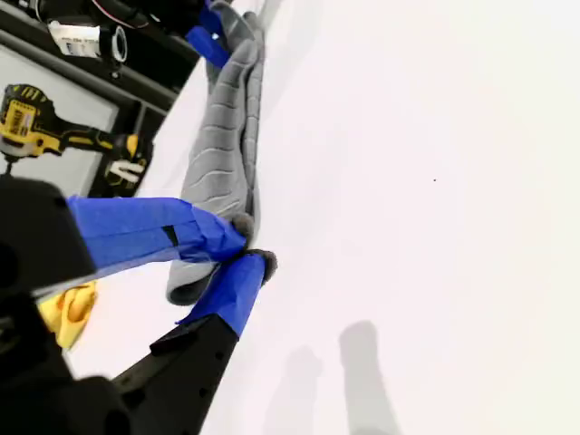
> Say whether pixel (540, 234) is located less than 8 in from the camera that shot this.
Yes.
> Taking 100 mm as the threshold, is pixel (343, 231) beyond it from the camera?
Yes.
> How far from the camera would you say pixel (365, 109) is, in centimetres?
22.4 cm.
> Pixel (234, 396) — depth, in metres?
0.225 m.
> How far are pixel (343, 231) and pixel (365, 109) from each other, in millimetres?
71 mm.
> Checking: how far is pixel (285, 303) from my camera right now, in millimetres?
219 mm.
